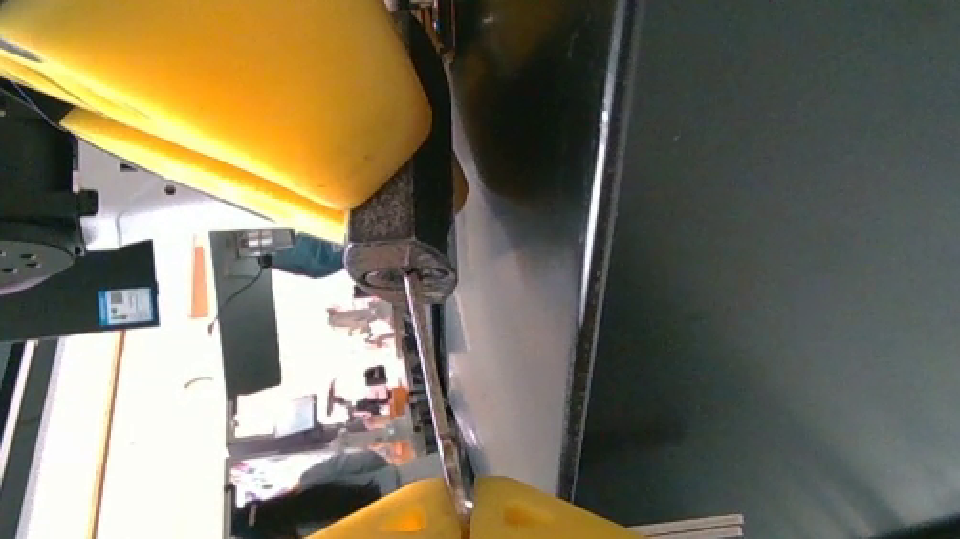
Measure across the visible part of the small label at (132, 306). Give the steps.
True size ~ 6.6 cm
Edge pixels: (101, 309), (154, 305)
Apparent size = sqrt((154 - 101)**2 + (309 - 305)**2) = 53 px
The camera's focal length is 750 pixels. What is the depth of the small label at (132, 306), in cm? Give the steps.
Distance = focal length * true size / apparent size = 750 * 6.6 / 53 = 93.4 cm
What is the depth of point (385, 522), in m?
0.079
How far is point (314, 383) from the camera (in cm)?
362.1
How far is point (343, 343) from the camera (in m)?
3.628
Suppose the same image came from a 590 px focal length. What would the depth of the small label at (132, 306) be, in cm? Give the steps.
Distance = focal length * true size / apparent size = 590 * 6.6 / 53 = 73.5 cm
